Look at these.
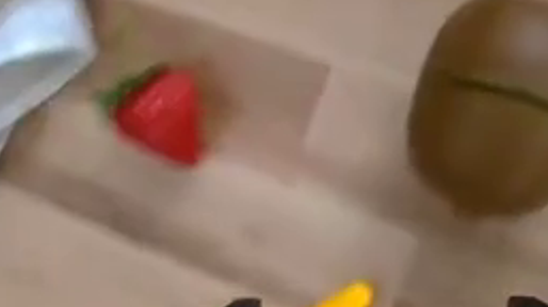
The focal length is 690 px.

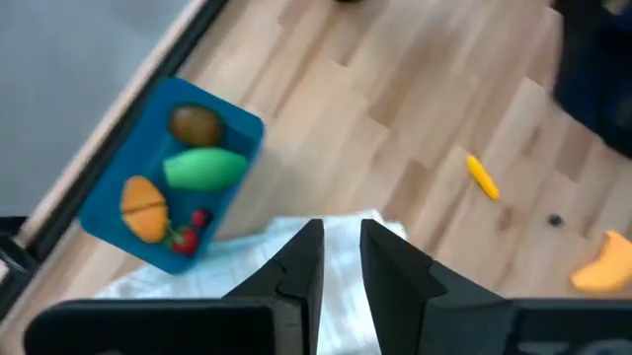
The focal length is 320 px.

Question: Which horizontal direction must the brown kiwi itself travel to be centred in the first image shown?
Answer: left

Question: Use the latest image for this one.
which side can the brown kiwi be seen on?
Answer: left

